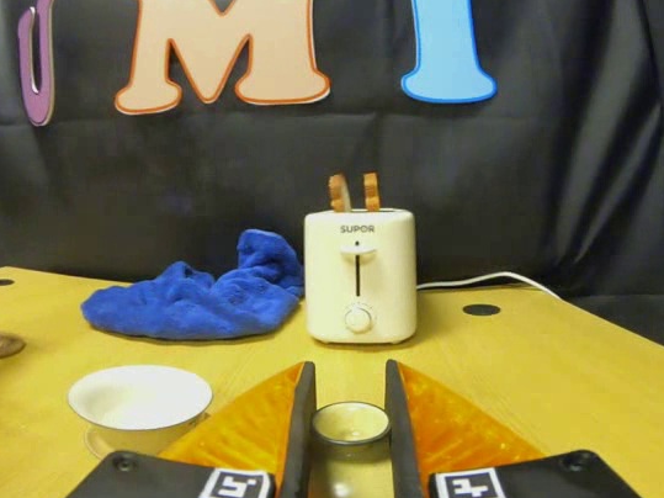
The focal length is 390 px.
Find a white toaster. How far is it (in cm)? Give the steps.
Position in the image: (361, 282)
Edges: (305, 278), (415, 275)
Span in pixels = √((415 - 305)² + (278 - 275)²) = 110 px
True span ≈ 12.7 cm
Distance from the camera = focal length · true span / span in pixels = 390 · 12.7 / 110 = 45.0 cm
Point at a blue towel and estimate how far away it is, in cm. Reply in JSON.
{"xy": [175, 307], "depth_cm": 44.4}
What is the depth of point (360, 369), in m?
0.373
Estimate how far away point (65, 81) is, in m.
0.594
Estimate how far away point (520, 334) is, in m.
0.436
